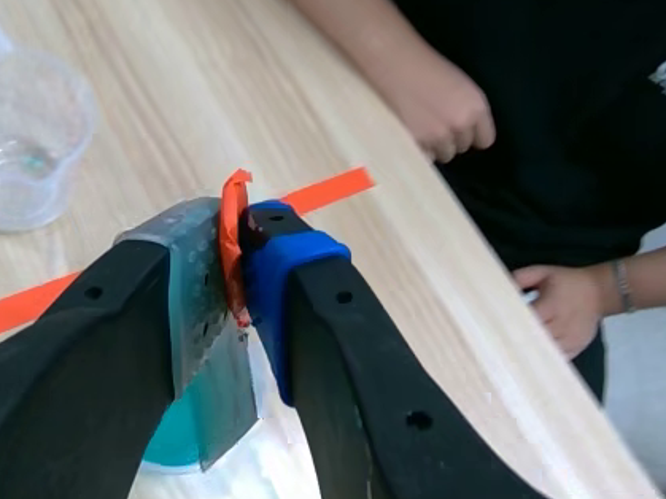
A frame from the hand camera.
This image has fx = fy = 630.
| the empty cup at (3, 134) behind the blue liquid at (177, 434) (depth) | 6.0 centimeters. |
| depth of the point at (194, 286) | 11.2 centimeters. |
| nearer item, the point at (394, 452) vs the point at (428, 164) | The point at (394, 452). |
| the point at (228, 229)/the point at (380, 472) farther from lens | The point at (228, 229). |
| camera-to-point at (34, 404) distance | 6.7 centimeters. |
